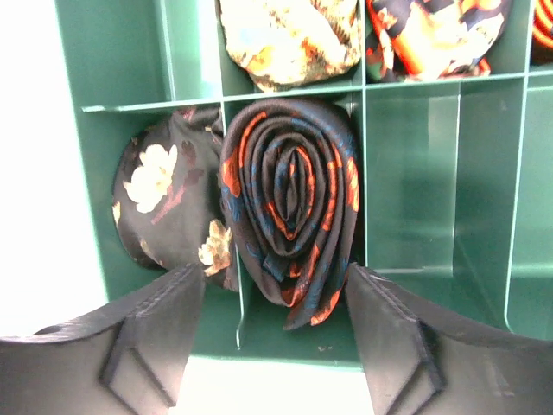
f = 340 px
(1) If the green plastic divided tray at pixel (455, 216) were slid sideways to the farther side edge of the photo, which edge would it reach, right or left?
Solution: Left
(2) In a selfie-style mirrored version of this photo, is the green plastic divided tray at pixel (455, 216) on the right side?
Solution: No
